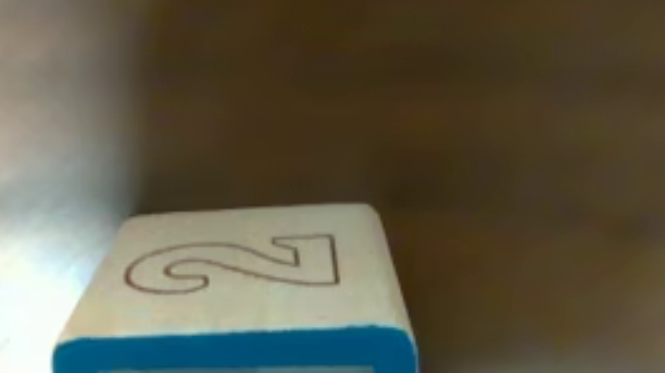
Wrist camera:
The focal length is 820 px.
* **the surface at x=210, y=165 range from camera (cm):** 9.3
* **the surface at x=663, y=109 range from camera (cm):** 9.2
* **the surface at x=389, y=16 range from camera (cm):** 8.8
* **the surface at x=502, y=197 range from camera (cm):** 9.5
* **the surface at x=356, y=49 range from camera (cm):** 8.9
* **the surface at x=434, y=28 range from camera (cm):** 8.9
